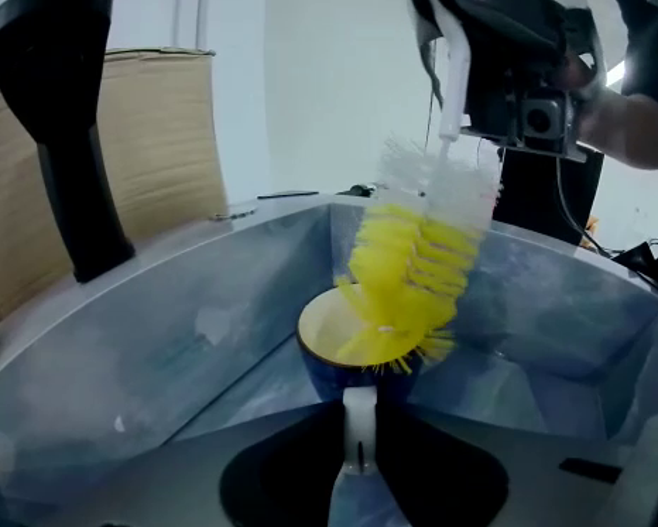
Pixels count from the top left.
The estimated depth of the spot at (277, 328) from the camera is 21.3 centimeters.
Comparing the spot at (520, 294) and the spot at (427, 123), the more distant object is the spot at (427, 123).
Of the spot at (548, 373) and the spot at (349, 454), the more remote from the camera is the spot at (548, 373).
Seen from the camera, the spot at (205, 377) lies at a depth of 15.4 centimeters.
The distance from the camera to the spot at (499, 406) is 12.4 centimeters.
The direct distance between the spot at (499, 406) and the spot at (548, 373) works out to 8.6 centimeters.
